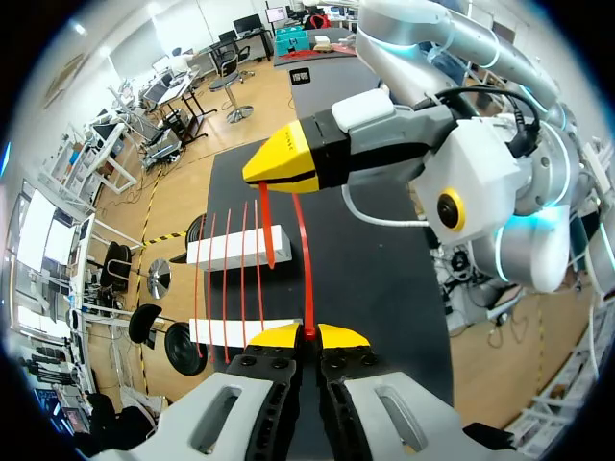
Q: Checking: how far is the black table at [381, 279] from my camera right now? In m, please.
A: The black table at [381, 279] sits about 0.518 meters away.
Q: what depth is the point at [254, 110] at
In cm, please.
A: About 211.0 centimeters from the camera.
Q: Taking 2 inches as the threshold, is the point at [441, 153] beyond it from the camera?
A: yes
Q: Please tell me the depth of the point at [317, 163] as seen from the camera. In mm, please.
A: I'd estimate 112 millimeters.
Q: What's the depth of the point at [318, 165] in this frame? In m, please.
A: The camera is 0.114 meters from the point at [318, 165].
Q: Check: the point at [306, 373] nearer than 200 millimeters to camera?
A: no
